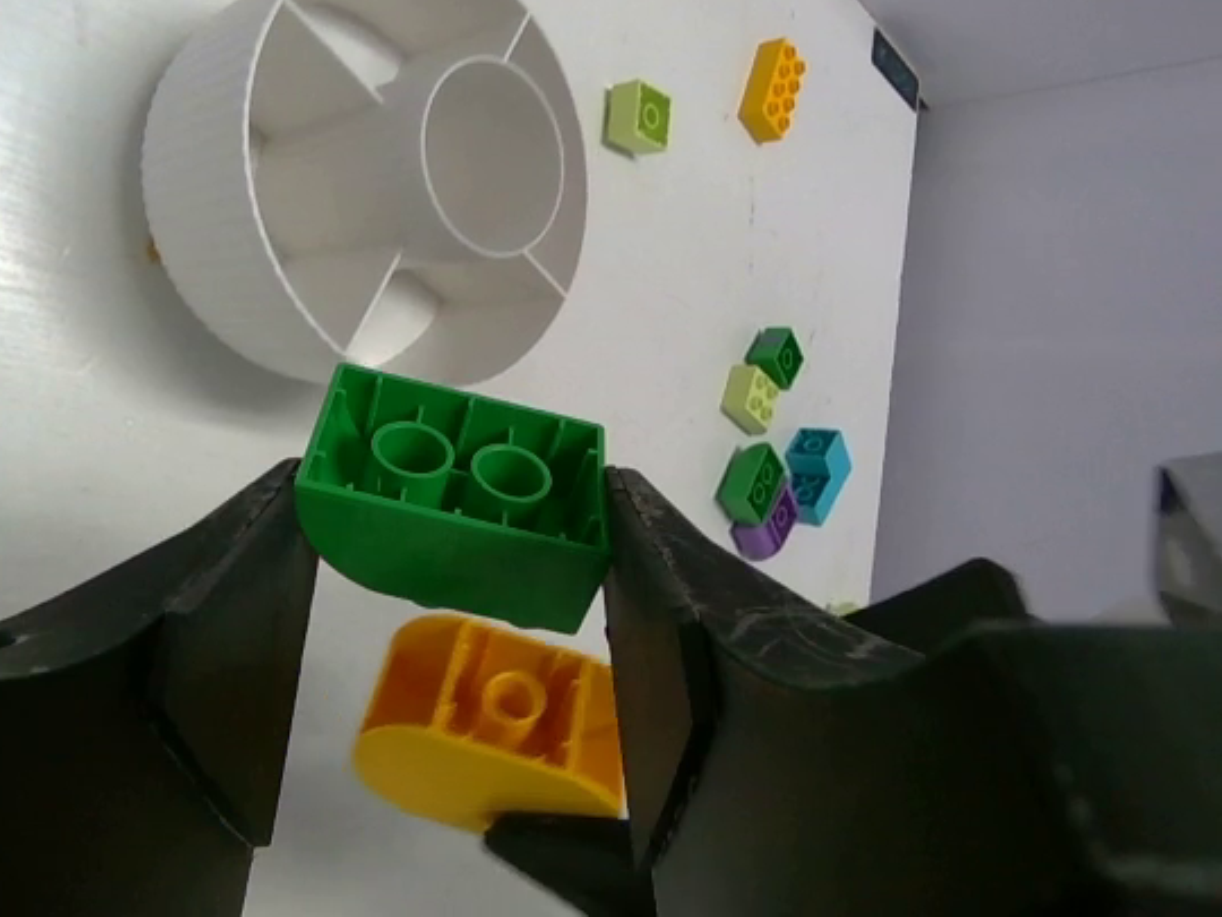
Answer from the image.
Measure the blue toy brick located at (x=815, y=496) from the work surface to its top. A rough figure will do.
about 3 cm
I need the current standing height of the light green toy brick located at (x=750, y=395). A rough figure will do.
about 2 cm
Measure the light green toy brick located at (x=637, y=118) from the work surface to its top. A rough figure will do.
about 2 cm
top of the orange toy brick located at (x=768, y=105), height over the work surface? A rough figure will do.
about 2 cm
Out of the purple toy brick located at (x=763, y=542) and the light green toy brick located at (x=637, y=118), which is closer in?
the light green toy brick
